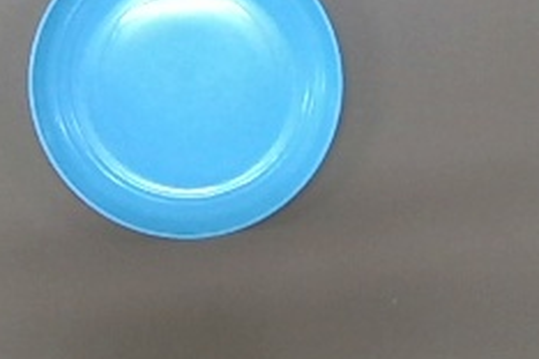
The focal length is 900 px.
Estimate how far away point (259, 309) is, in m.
0.603
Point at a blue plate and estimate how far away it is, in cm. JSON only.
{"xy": [183, 70], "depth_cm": 58.3}
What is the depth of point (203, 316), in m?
0.603
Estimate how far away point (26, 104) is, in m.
0.589
